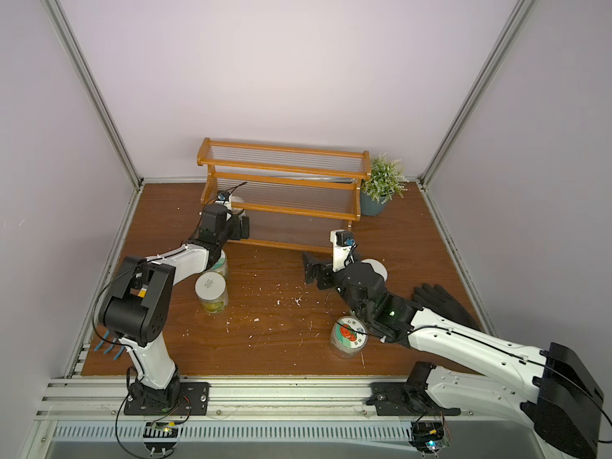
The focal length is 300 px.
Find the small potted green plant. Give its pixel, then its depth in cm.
(387, 182), 98.1 cm
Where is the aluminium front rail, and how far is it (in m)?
(272, 402), 0.754 m
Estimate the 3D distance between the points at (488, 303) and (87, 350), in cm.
119.6
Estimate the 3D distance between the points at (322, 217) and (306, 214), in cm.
4.9
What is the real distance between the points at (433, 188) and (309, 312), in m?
0.757
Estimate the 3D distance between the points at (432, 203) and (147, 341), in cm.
115.5
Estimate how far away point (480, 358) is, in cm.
46.5
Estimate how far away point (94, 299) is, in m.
0.978
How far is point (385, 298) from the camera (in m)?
0.610
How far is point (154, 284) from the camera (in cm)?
50.4
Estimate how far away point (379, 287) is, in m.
0.568
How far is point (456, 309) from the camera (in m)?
0.880
